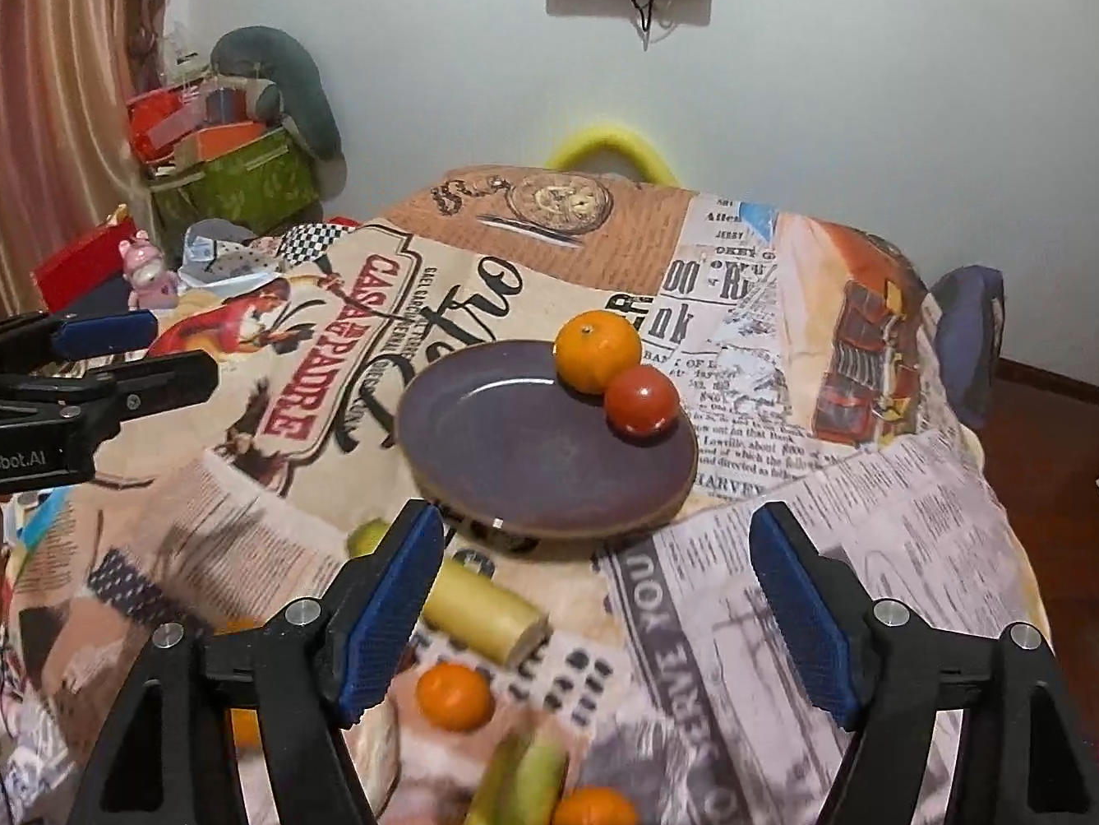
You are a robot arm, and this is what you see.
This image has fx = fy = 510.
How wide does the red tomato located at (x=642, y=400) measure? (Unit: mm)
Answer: 50 millimetres
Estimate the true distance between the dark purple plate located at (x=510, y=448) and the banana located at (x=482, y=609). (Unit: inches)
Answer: 4.9 inches
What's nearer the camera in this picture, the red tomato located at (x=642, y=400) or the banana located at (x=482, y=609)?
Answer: the banana
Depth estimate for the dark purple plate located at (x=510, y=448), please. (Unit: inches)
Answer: 12.7 inches
